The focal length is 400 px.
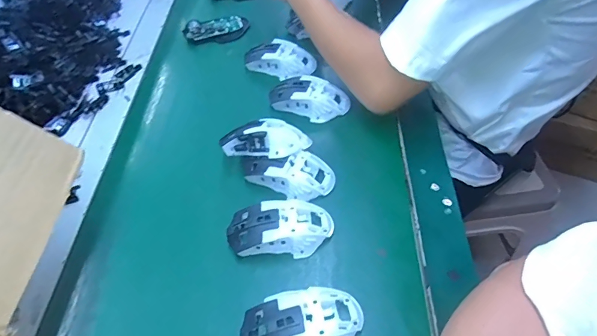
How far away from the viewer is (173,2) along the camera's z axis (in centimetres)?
79.5

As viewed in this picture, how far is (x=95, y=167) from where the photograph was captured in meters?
0.548

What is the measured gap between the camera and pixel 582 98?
3.781 ft

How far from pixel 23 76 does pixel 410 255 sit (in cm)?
64.8

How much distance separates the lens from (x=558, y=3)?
40.8 centimetres

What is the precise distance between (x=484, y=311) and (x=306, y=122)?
0.344 m

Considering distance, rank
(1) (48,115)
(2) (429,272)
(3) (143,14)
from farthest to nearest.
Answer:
(3) (143,14)
(1) (48,115)
(2) (429,272)

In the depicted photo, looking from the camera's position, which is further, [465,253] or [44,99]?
[44,99]

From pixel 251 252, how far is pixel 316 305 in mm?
105

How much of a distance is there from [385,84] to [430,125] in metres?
0.097

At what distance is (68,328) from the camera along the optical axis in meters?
0.427

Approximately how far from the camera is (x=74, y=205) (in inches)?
20.03

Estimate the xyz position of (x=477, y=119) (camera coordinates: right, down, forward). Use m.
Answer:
(0.244, -0.067, 0.545)

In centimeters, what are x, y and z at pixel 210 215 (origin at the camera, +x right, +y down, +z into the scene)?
(-11.1, 6.0, 50.5)

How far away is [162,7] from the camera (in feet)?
2.596

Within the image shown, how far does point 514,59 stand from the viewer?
18.85 inches

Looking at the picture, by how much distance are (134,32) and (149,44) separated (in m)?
0.056

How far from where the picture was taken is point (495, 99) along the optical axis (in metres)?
0.521

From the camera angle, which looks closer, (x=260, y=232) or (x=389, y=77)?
(x=260, y=232)

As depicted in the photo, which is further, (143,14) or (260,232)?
(143,14)

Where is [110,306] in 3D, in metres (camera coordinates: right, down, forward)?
(-0.209, 0.154, 0.444)

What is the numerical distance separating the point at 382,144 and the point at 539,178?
1.444 feet

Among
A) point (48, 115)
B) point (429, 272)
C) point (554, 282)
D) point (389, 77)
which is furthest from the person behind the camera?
point (48, 115)
